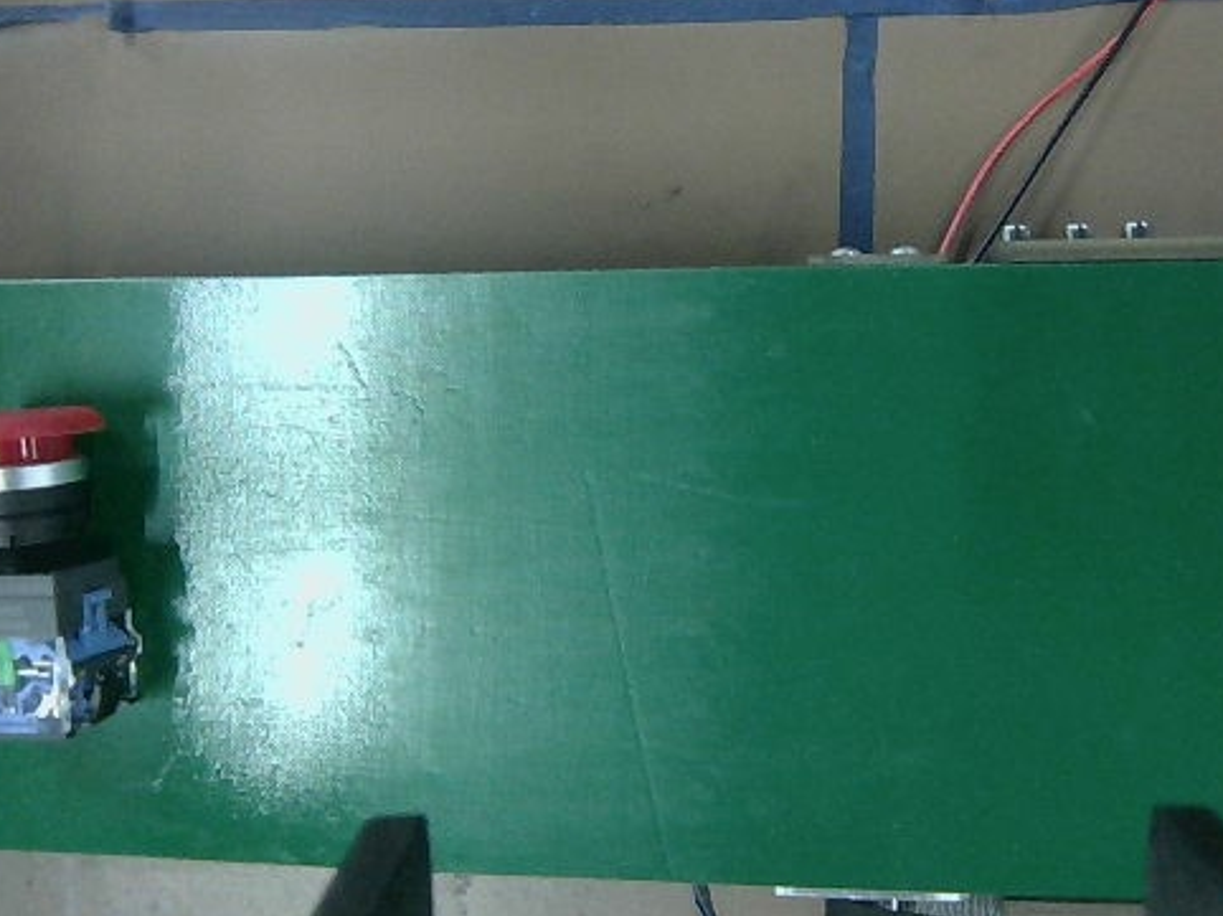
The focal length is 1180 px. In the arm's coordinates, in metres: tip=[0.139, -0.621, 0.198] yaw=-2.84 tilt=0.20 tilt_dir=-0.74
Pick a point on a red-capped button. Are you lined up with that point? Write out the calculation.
Red-capped button: pixel (11, 437)
Spot straight below the gripper: (801, 680)
Offset right in the image ≈ -0.191 m
Offset up in the image ≈ 0.065 m
Image right, in the arm's axes = (cos(yaw), sin(yaw)) = (cos(-2.84), sin(-2.84)) = (-0.955, -0.297)
Image up, in the arm's axes = (-sin(yaw), cos(yaw)) = (0.297, -0.955)
Move = offset right × image right + offset up × image up = -0.191 × (-0.955, -0.297) + 0.065 × (0.297, -0.955) = (0.202, -0.005) m
Goal = tip + move = (0.139, -0.621) + (0.202, -0.005) = (0.341, -0.626) m
Distance to move = √(0.202² + (-0.005)²) = 0.202 m
Lined up (within 0.02 m)? 0.202 ≥ 0.02, so no
